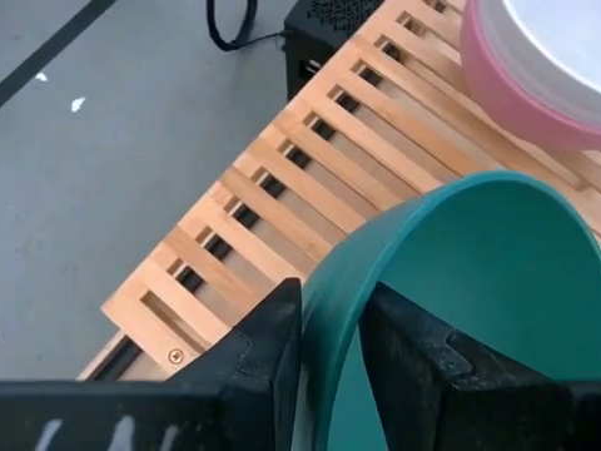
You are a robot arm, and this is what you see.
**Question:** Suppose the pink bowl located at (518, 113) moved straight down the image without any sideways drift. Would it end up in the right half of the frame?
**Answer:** yes

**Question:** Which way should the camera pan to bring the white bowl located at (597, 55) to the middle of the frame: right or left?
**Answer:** right

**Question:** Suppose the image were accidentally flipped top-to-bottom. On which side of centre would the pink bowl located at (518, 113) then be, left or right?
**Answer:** right

